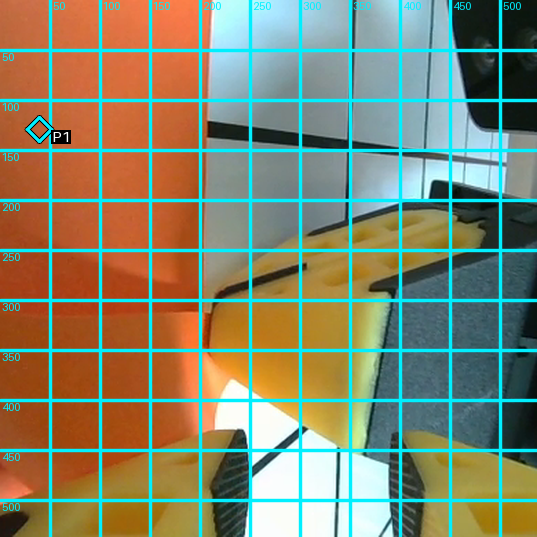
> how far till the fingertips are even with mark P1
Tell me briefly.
Depth-wise, along the approach, mark P1 lies in front of the fingers by 0.9 inches.
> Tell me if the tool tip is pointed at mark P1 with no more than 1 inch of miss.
No.
